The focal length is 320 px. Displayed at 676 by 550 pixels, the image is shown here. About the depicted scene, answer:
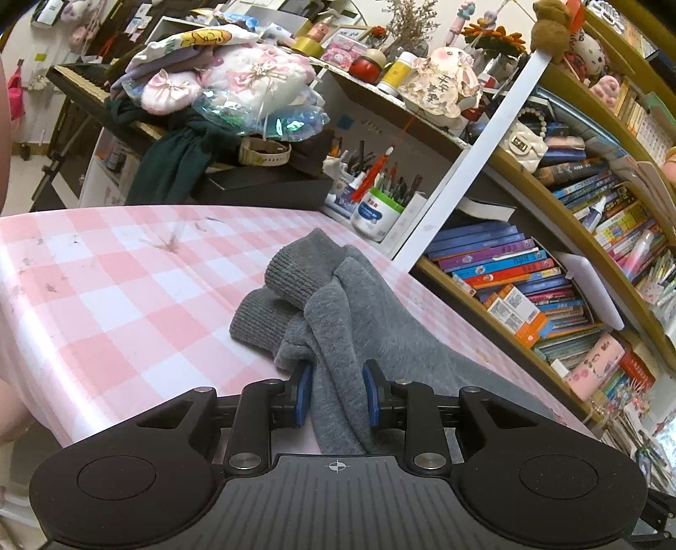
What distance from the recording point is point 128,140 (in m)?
0.384

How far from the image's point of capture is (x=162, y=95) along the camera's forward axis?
31.2 cm

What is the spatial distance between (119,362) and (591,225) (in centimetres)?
80.5

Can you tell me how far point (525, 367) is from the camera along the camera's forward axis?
0.630m

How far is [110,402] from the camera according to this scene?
0.279ft

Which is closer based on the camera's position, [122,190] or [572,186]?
[572,186]

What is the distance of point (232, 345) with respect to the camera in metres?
0.154

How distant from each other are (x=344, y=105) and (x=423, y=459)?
0.967 metres

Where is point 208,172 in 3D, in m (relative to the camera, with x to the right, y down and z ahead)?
(-0.168, -0.154, 0.362)

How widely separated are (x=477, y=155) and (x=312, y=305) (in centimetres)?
54.8

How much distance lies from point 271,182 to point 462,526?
0.460 m

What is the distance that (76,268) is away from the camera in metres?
0.118

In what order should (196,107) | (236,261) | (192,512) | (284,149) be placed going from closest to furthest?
(192,512) → (236,261) → (196,107) → (284,149)

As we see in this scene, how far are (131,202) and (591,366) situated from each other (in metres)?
0.940

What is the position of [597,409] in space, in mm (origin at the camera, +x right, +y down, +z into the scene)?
(703, 319, 597)

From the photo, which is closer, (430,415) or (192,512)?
(192,512)

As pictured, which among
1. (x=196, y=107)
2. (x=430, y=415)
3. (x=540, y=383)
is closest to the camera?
(x=430, y=415)

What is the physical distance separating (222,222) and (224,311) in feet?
0.450

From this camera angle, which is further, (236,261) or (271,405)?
(236,261)

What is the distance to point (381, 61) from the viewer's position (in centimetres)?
58.3

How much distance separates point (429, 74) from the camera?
516mm

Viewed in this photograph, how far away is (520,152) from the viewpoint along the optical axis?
518 mm

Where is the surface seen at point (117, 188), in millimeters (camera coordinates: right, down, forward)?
(-754, -353, 838)
